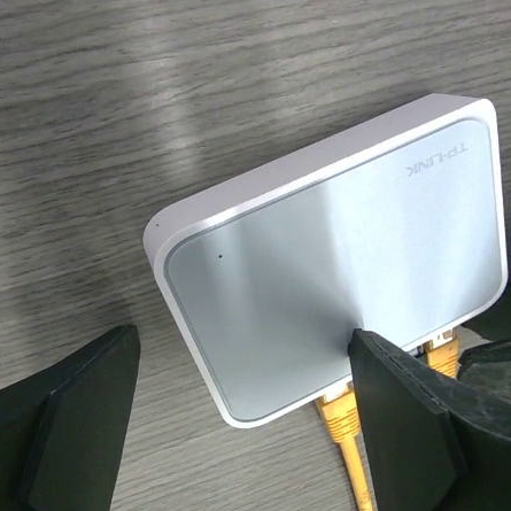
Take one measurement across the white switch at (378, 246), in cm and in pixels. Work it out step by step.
Physical size ~ 10.2 cm
Edges: (180, 331), (502, 194)
Size in pixels = sqrt((502 - 180)**2 + (331 - 194)**2) = 350 px
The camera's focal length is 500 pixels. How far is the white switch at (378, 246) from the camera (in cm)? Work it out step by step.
Distance = focal length * physical size / size in pixels = 500 * 10.2 / 350 = 14.6 cm
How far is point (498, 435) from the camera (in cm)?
6.7
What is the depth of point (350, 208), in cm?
13.3
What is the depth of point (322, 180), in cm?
12.7
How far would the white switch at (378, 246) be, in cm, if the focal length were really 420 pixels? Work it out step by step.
Distance = focal length * physical size / size in pixels = 420 * 10.2 / 350 = 12.2 cm
